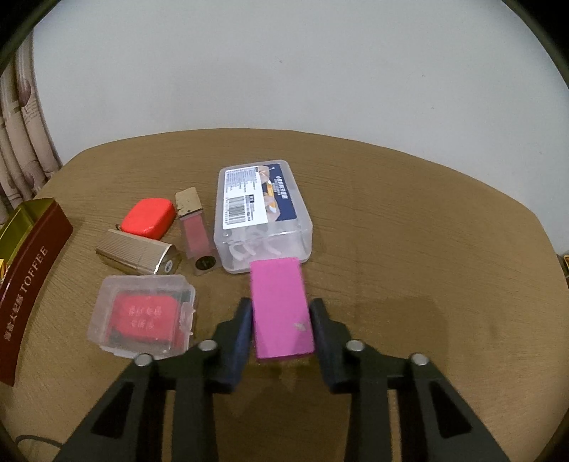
point (166, 373) or point (155, 237) farther away:
point (155, 237)
point (215, 240) camera depth (millimetres):
121
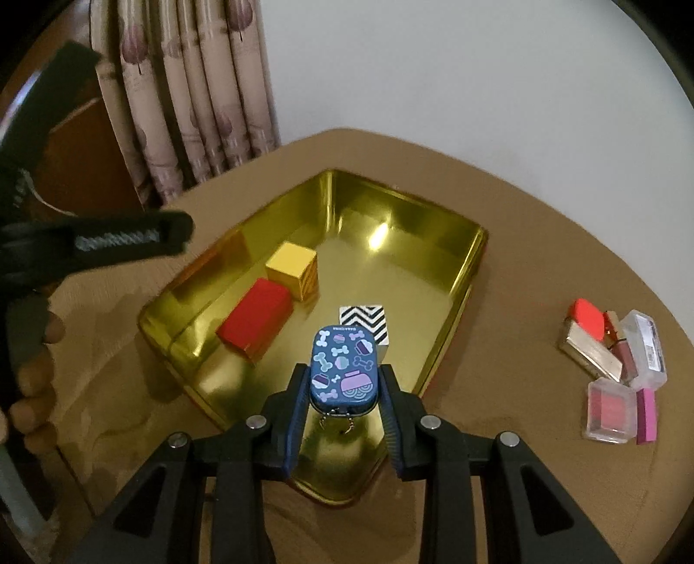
point (207, 87) or point (328, 263) farther away:
point (207, 87)
point (200, 164) camera depth (millimetres):
606
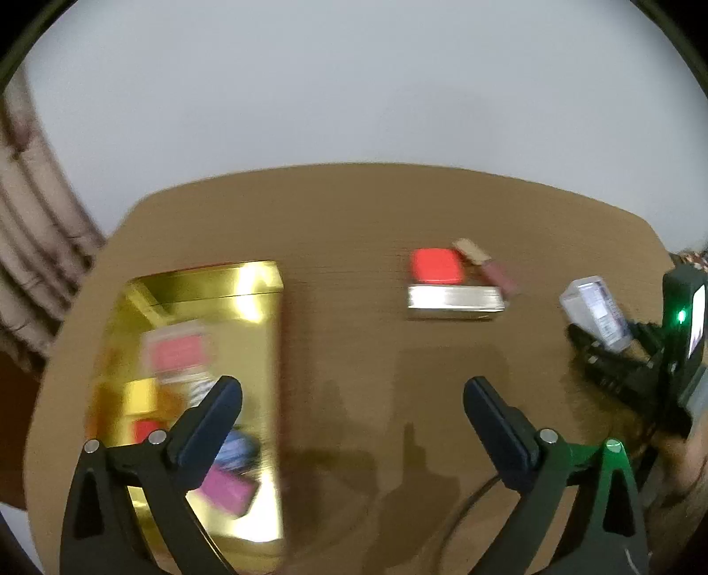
point (270, 244) or point (558, 344) farther away:
point (270, 244)
point (220, 107) camera depth (millimetres):
337
